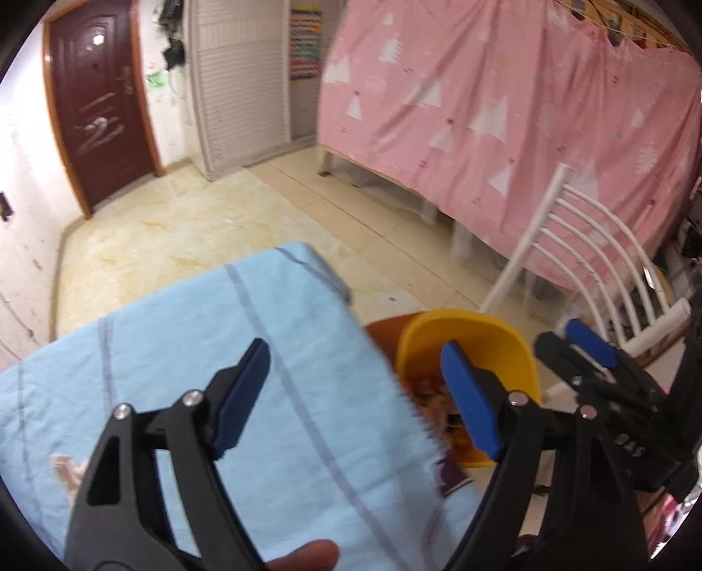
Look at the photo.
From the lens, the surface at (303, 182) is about 178.8 cm away.
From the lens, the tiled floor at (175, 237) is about 135.3 cm away.
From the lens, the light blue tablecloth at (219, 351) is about 19.6 cm away.
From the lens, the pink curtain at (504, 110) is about 87.7 cm away.
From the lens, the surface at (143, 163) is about 167.1 cm away.
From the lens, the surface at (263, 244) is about 135.7 cm away.
